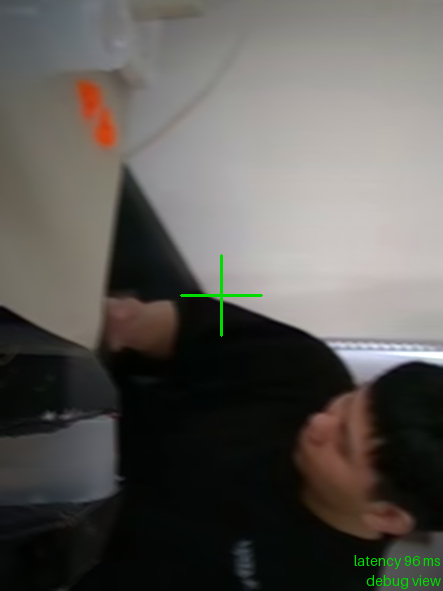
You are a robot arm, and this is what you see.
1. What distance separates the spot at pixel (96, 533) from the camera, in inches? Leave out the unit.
3
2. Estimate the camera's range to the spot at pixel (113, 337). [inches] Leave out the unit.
42
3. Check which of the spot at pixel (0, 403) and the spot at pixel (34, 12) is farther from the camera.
spot at pixel (34, 12)
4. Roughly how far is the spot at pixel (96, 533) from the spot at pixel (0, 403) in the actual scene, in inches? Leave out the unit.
1
